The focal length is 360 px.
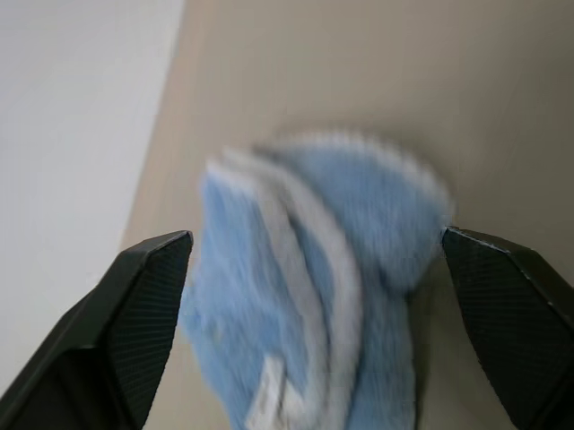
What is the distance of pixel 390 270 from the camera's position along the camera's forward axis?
0.094 m

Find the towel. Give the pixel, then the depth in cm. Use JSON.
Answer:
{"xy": [314, 296], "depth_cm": 10.3}

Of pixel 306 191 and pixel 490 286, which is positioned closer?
pixel 490 286

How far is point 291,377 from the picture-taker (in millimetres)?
109

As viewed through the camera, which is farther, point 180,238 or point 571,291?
point 180,238

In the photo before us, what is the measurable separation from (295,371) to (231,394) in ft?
0.196

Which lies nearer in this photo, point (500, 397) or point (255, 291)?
point (500, 397)

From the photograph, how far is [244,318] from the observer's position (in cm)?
13.1

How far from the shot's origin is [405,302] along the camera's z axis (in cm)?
9.5

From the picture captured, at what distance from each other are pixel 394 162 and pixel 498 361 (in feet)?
0.177

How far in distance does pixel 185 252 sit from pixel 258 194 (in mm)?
34

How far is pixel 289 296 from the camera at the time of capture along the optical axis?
0.110m

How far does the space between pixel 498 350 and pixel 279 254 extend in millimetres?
62

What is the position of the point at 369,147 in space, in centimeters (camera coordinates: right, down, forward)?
(2.6, -2.0, 10.4)

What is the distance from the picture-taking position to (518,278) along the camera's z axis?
67 millimetres

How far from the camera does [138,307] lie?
0.215 feet

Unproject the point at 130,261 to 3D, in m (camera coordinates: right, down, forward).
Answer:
(-0.030, 0.009, 0.071)

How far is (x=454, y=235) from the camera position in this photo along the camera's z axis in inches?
3.44
